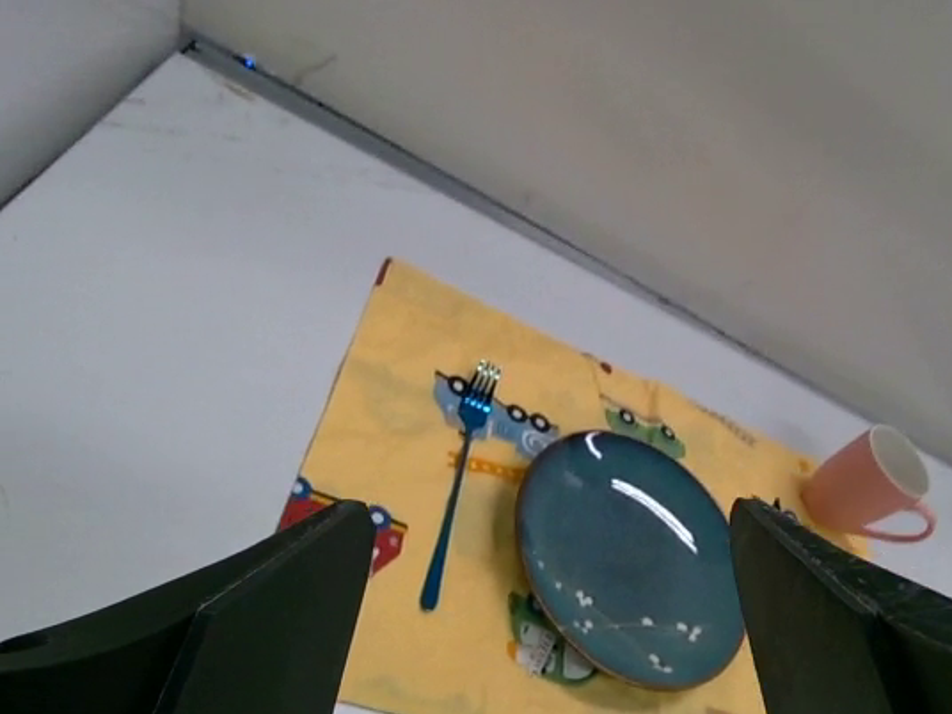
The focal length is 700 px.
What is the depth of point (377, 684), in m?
0.41
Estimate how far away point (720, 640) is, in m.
0.53
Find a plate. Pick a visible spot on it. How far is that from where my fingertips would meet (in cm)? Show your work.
Where the fingertips would meet: at (546, 512), depth ≈ 14.9 cm
Plate: at (629, 583), depth ≈ 53.5 cm
Ahead = object depth - fingertip depth = 53.5 - 14.9 = 38.6 cm
Right of the fingertips ≈ 4.9 cm
Down from the fingertips ≈ 9.7 cm
Total distance = √(ahead² + right² + down²) = √(38.6² + 4.9² + 9.7²) = 40.1 cm
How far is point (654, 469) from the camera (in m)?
0.60
